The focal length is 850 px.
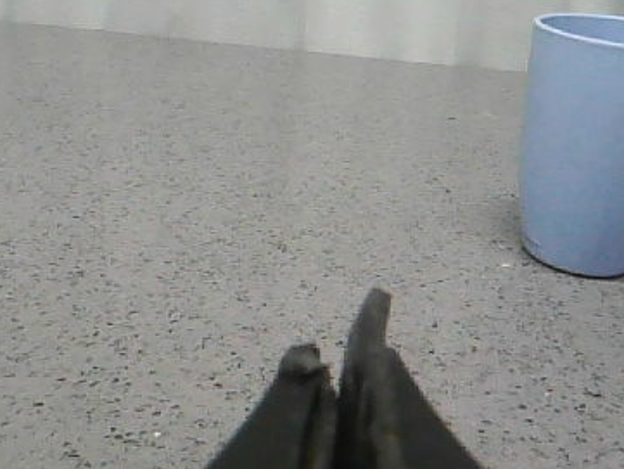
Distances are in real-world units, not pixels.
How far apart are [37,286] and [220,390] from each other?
0.326 feet

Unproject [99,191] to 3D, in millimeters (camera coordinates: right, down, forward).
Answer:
(-106, -22, 430)

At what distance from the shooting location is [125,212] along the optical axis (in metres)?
0.41

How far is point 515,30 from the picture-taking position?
0.76 metres

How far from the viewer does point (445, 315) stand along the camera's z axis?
0.34 meters

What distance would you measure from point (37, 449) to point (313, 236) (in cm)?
18.0

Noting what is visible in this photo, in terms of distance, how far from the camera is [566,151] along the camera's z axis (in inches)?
13.83

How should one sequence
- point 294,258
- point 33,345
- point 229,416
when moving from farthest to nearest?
point 294,258
point 33,345
point 229,416

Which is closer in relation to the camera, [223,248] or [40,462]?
[40,462]

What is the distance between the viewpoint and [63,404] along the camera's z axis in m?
0.27

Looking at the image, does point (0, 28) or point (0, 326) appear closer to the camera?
point (0, 326)

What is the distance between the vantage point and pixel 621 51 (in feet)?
1.05

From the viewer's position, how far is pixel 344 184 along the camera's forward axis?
0.47 meters

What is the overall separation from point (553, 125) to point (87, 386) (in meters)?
0.21

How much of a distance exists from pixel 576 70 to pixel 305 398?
10.56 inches

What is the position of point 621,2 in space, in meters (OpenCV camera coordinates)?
(0.276, -0.206, 0.742)

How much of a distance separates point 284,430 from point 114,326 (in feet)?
0.74

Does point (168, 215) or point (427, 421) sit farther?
point (168, 215)

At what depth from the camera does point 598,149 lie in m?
0.34

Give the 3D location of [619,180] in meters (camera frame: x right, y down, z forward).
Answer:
(0.128, -0.022, 0.348)

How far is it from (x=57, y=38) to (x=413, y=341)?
1.752 feet

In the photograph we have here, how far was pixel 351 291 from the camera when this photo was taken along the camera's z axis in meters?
0.35

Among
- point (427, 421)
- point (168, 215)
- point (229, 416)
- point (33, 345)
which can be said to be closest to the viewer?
point (427, 421)
